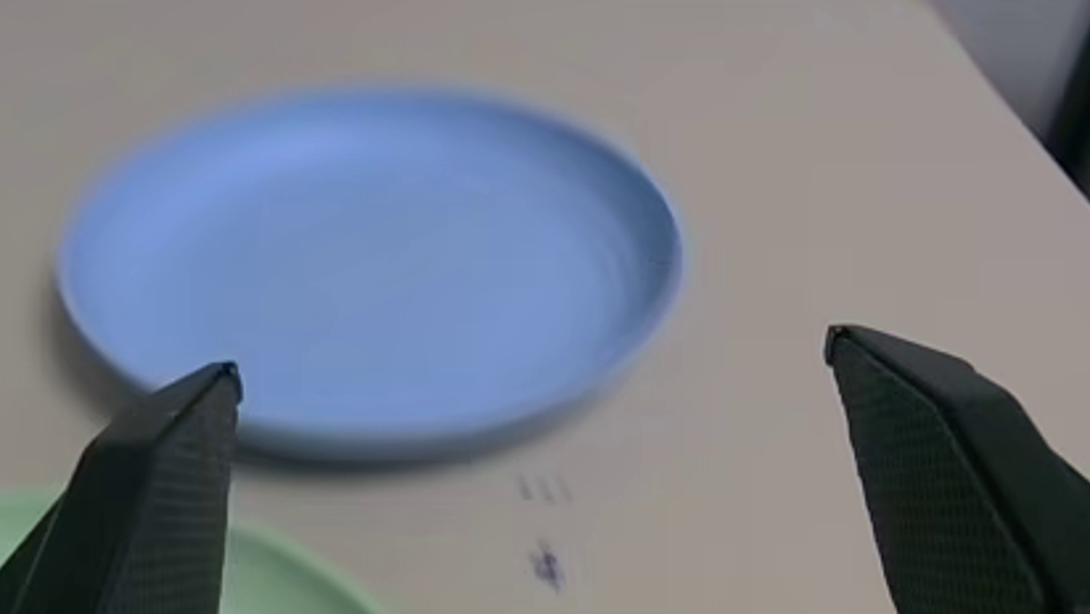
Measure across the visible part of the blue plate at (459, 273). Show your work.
Real span ≈ 18.5 cm
Opposite edges: (59, 273), (678, 273)
Span in pixels = 678 − 59 = 619 px
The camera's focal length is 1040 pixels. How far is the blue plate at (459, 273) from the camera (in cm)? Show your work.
Distance = focal length × real span ÷ span in pixels = 1040 × 18.5 ÷ 619 = 31.1 cm
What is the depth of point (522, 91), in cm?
45.9
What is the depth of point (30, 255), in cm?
35.0
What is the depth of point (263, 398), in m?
0.296
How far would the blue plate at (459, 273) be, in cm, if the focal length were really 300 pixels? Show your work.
Distance = focal length × real span ÷ span in pixels = 300 × 18.5 ÷ 619 = 9.0 cm
